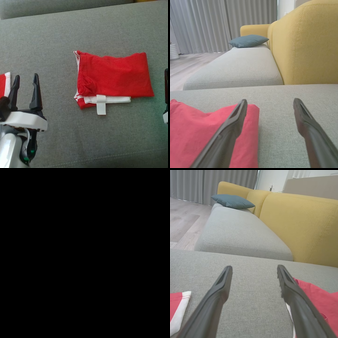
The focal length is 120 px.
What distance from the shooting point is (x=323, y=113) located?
252mm

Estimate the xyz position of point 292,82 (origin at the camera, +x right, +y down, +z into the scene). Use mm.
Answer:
(195, -6, 564)

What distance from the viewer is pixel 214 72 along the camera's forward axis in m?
0.697

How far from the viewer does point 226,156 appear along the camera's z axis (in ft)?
0.212

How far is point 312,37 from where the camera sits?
453 millimetres

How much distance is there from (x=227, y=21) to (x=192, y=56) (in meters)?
1.374

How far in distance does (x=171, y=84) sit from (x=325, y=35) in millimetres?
1796

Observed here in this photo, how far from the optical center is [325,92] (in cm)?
34.9

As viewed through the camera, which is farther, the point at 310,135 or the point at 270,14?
the point at 270,14

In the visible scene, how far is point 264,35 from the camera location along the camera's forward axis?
2.675m

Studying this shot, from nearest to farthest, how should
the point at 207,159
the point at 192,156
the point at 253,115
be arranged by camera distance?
the point at 207,159 → the point at 192,156 → the point at 253,115

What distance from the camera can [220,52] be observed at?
375.4cm

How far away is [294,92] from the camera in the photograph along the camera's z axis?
35.8 centimetres

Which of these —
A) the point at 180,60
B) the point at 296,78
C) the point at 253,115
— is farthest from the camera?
the point at 180,60

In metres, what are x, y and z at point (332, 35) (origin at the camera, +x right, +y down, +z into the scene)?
(0.316, -0.198, 0.440)

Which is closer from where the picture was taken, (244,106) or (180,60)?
(244,106)

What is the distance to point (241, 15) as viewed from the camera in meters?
3.403

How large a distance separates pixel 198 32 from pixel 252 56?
3.324 m

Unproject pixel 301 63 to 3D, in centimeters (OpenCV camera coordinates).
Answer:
(21.4, -9.2, 50.2)

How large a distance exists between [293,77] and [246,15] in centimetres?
342.4

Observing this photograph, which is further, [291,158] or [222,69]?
[222,69]

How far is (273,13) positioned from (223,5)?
135.5cm

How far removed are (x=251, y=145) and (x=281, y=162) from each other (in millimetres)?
55
